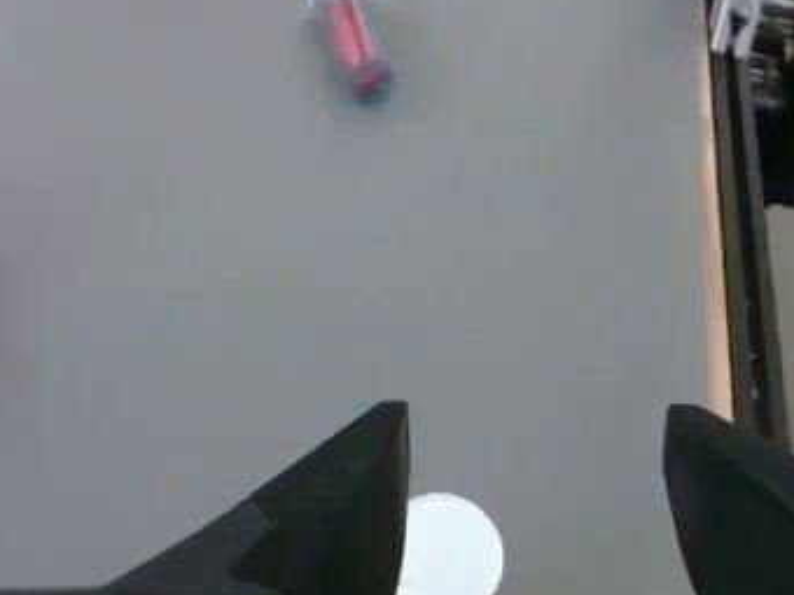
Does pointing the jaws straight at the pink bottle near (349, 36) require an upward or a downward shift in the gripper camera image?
up

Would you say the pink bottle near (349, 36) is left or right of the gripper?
left

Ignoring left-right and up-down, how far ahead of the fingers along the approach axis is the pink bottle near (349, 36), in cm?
approx. 20.1 centimeters

